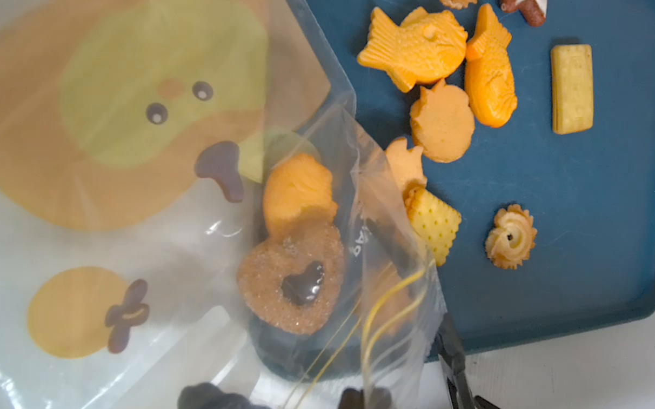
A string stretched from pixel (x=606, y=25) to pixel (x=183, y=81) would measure 297 mm.
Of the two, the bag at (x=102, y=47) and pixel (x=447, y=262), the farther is pixel (x=447, y=262).
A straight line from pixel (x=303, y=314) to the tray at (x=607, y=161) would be 263 mm long.
